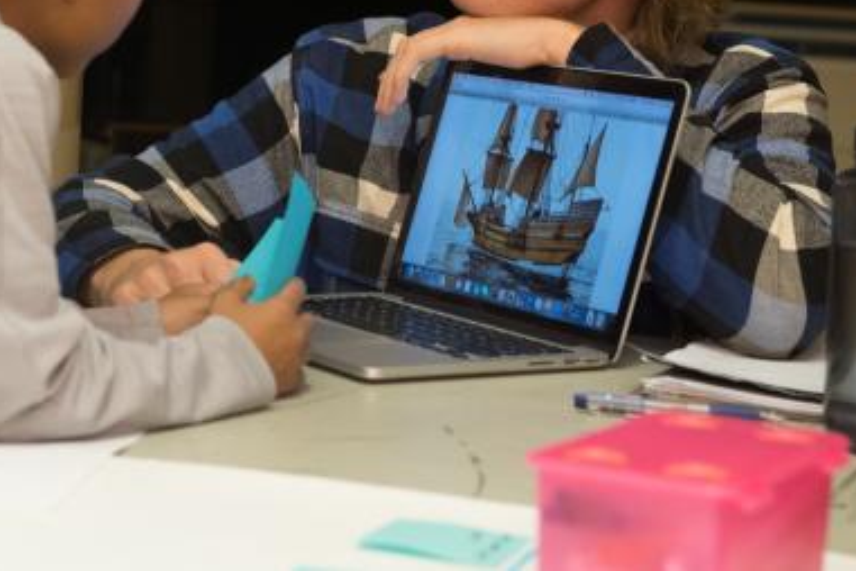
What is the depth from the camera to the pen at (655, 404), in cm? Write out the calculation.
Edge pixels: (574, 407), (767, 412)
Real size across the line of sight ≈ 13.2 cm
Size in pixels = sqrt((767 - 574)^2 + (412 - 407)^2) = 193 px
Focal length ≈ 2900 px
Distance from the camera = focal length * real size / size in pixels = 2900 * 13.2 / 193 = 198.3 cm
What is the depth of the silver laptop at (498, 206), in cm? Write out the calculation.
Edge pixels: (307, 298), (637, 298)
Real size across the line of sight ≈ 25.3 cm
Size in pixels = 637 - 307 = 330 px
Distance from the camera = focal length * real size / size in pixels = 2900 * 25.3 / 330 = 222.3 cm
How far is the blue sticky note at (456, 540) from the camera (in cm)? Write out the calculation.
Edge pixels: (366, 533), (532, 559)
Real size across the line of sight ≈ 9.4 cm
Size in pixels = sqrt((532 - 366)^2 + (559 - 533)^2) = 168 px
Distance from the camera = focal length * real size / size in pixels = 2900 * 9.4 / 168 = 162.3 cm
